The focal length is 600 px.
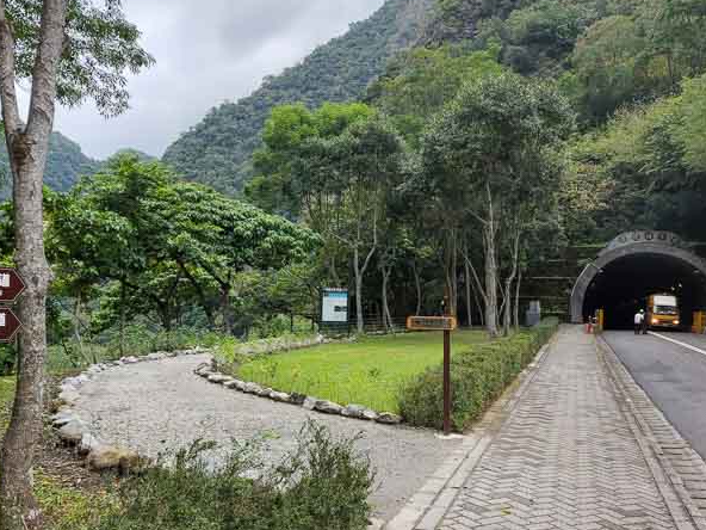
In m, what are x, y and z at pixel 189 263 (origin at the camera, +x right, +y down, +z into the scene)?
(-6.24, -0.05, 23.12)

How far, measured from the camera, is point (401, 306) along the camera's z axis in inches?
1555

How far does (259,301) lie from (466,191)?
15839 millimetres

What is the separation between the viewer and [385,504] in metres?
5.19

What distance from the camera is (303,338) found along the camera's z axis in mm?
22943

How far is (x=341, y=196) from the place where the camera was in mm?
30378

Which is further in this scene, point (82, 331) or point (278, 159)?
point (278, 159)

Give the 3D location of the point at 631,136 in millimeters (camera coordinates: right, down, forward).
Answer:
(19208, -8812, 41391)

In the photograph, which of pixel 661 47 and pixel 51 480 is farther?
pixel 661 47

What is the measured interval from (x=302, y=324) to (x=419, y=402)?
24.1m

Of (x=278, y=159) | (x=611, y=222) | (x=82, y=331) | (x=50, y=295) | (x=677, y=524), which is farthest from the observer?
(x=611, y=222)

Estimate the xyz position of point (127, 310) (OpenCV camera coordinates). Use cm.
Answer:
(-984, 202, 2640)

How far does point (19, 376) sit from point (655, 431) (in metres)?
7.99

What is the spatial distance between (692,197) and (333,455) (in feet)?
130

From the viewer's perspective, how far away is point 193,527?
3004 mm

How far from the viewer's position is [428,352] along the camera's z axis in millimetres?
18873

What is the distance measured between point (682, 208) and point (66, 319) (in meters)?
35.9

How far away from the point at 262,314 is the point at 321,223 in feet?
26.1

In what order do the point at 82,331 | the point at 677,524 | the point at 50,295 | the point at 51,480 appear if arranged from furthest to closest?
the point at 82,331, the point at 50,295, the point at 51,480, the point at 677,524

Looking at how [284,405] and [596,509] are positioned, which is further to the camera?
[284,405]

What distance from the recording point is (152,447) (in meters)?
7.28

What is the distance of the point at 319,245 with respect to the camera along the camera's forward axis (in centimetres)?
2735

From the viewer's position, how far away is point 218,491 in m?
3.66
